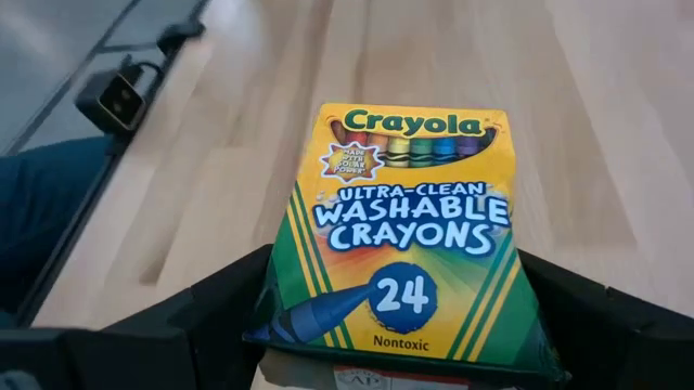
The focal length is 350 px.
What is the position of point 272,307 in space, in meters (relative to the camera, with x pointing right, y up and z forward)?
(-0.018, -0.026, 0.081)

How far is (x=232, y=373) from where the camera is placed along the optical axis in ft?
0.25

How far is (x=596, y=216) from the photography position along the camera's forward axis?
0.772 feet

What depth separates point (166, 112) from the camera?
370 mm

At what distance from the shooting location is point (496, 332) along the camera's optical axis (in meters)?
0.07

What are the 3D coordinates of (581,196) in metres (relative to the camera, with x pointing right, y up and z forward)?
(0.163, 0.000, 0.245)

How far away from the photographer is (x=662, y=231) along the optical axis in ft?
0.73

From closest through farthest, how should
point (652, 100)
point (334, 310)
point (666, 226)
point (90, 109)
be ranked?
point (334, 310), point (666, 226), point (652, 100), point (90, 109)

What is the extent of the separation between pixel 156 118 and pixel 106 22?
2.67 m

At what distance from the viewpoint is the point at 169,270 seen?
10.50 inches

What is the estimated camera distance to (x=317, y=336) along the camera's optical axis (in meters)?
0.08

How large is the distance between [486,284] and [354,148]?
0.06 m

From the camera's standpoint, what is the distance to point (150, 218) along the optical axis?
29.7cm

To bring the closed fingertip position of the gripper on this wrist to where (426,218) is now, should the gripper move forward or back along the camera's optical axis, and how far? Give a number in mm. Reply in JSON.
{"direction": "back", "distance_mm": 19}

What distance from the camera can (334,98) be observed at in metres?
0.34

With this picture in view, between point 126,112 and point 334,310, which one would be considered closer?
point 334,310

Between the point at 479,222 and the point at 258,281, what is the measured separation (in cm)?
5.6

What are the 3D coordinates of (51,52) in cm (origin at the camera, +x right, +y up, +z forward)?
(-191.2, 92.7, 222.9)

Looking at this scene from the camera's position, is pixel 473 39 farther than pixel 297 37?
No

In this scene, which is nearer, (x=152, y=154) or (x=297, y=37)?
(x=152, y=154)

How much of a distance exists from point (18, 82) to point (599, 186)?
9.601 ft

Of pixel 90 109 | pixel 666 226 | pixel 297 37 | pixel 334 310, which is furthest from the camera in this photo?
pixel 297 37

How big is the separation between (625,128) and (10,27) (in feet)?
11.98

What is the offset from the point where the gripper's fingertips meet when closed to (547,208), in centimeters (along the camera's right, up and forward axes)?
(12.8, 1.0, 13.5)

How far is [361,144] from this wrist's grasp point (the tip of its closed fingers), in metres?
0.04

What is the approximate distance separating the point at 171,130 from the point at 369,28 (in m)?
0.24

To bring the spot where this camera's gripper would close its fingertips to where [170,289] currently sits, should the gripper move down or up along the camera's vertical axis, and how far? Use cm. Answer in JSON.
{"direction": "down", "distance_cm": 5.0}
